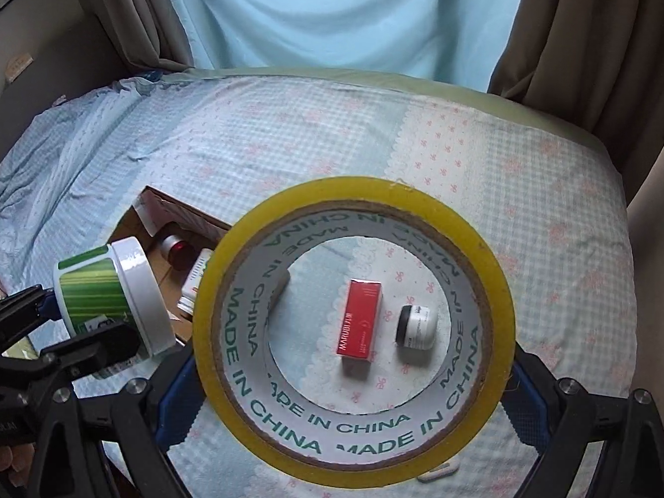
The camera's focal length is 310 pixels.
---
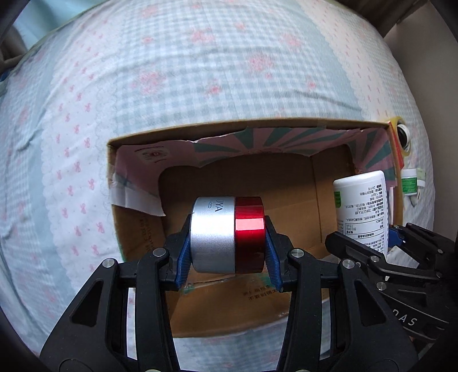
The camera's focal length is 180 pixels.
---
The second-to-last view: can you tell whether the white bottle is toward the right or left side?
Left.
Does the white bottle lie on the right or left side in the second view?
Right.
